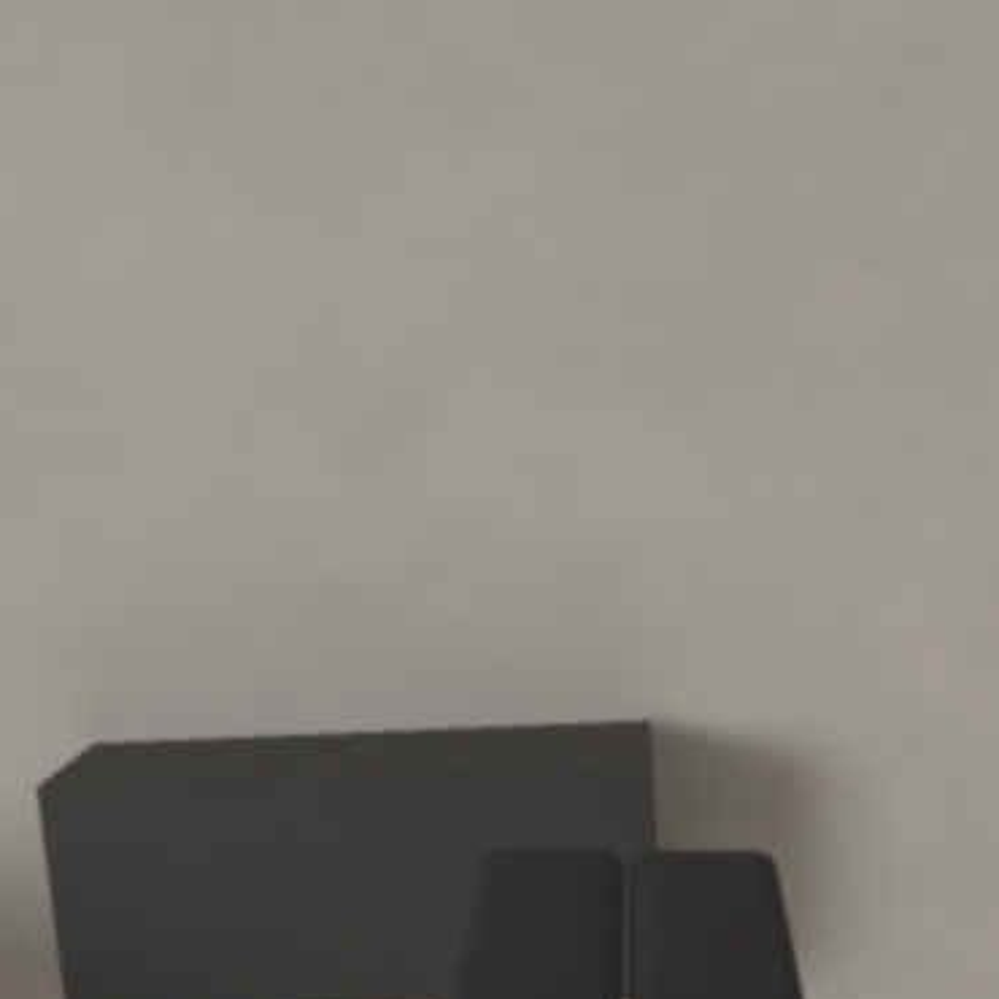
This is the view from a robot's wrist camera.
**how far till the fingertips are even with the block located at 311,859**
6.1 centimetres

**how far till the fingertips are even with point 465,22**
9.4 centimetres

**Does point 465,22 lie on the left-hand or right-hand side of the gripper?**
left

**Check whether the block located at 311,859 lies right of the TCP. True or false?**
false

